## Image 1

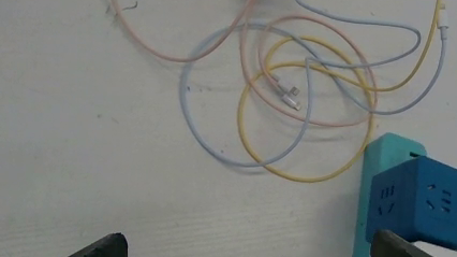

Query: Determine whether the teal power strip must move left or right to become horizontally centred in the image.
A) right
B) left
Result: B
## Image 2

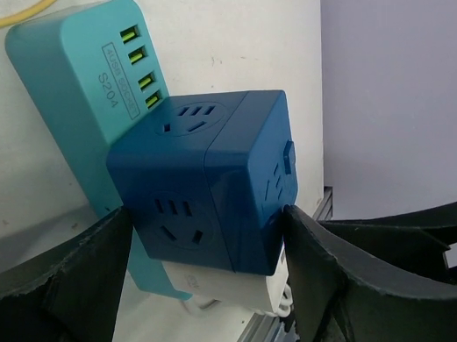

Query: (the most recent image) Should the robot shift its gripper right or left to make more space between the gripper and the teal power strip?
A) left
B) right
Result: B
